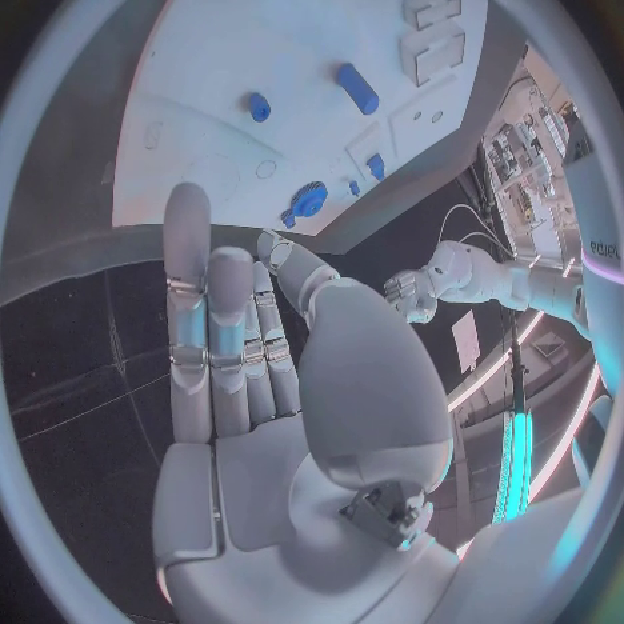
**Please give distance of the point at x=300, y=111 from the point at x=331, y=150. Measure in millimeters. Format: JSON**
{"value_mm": 75}

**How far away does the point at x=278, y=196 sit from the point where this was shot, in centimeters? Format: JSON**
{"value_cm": 22.0}

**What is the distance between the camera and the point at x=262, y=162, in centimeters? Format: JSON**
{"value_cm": 15.4}

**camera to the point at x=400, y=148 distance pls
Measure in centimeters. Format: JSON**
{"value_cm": 22.9}

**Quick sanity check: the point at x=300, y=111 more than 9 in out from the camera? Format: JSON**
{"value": false}

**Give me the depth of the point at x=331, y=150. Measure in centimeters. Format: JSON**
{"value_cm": 18.5}

